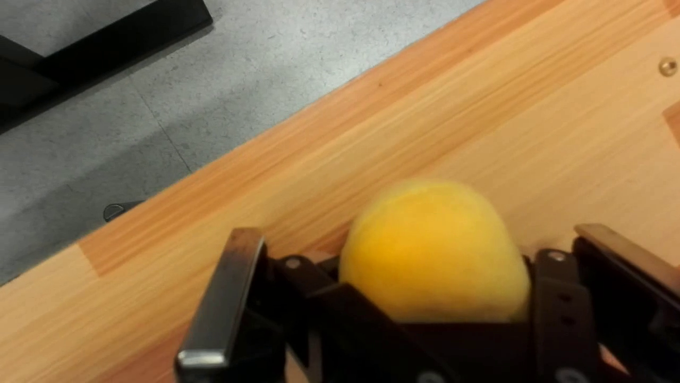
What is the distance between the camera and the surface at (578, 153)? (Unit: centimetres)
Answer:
I'd say 15.8 centimetres.
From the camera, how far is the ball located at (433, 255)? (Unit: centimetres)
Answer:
11.8 centimetres or so.
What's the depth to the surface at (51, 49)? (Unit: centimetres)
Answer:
Somewhere near 70.4 centimetres.
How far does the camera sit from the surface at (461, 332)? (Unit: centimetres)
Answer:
I'd say 9.3 centimetres.
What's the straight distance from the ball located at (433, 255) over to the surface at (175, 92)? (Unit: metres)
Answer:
Estimated: 0.721 metres.
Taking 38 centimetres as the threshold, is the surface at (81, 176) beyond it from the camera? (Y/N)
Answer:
Y
